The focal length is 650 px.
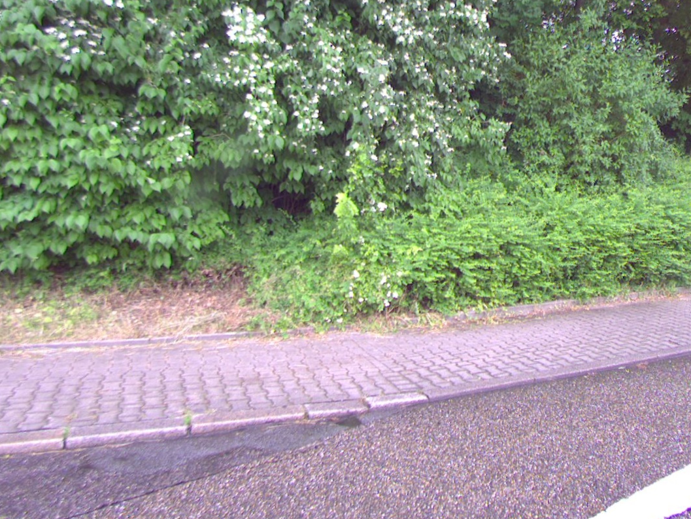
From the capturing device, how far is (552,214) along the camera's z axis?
25.8ft

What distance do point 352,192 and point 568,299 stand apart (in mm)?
3049

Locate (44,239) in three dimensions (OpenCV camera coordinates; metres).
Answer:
(-2.83, -0.20, 6.54)

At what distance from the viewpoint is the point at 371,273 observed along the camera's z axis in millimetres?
6772

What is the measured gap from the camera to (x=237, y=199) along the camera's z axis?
7122 millimetres

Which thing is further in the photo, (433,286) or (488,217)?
(488,217)

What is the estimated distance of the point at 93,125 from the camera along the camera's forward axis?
19.6 feet

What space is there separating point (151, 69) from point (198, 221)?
5.18 ft

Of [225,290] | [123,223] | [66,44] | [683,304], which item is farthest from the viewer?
[683,304]

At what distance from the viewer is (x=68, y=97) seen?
609 centimetres

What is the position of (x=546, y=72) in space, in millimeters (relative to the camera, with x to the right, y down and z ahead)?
(2746, -2457, 8490)

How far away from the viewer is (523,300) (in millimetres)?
7740

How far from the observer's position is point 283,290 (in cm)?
686

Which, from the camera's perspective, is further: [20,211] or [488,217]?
[488,217]

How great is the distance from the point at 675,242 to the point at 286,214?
5286 millimetres

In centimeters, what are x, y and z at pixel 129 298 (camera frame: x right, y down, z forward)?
(-215, 36, 689)

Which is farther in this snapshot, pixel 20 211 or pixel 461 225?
pixel 461 225

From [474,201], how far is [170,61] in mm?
3602

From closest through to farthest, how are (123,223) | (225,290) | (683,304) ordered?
(123,223)
(225,290)
(683,304)

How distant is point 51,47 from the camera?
582 centimetres

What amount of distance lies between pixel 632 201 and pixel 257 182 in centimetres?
485

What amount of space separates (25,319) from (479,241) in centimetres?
453

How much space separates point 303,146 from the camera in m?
6.90
